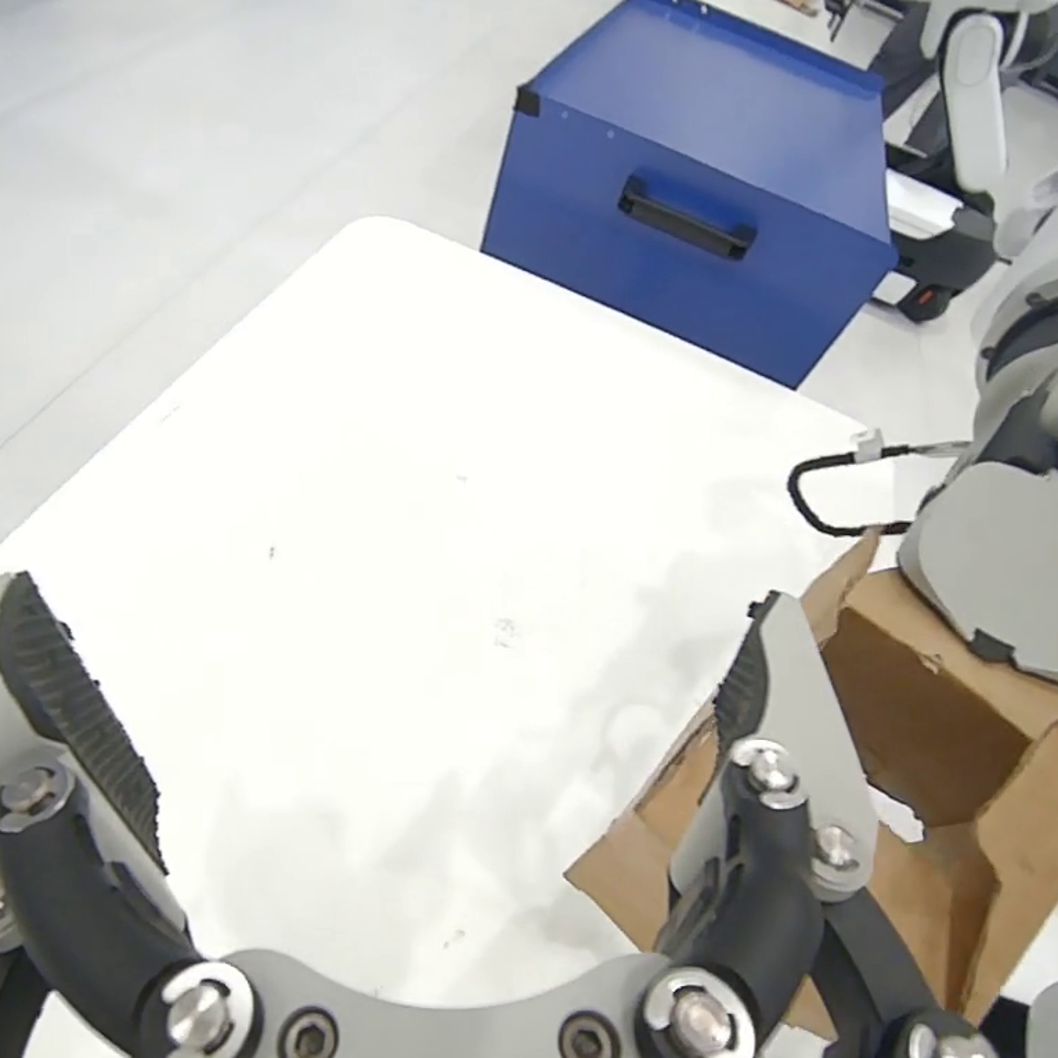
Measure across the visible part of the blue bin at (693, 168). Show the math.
Real size ≈ 39.9 cm
Edges: (518, 93), (894, 259)
Size in the image = sqrt((894 - 518)^2 + (259 - 93)^2) = 411 px
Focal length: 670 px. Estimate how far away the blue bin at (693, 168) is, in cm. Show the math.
Depth = focal length * real size / size in the image = 670 * 39.9 / 411 = 65.0 cm
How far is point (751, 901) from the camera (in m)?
0.073
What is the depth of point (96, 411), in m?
1.363
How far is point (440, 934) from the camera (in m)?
0.345
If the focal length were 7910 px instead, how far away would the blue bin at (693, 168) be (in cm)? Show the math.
Depth = focal length * real size / size in the image = 7910 * 39.9 / 411 = 767.9 cm
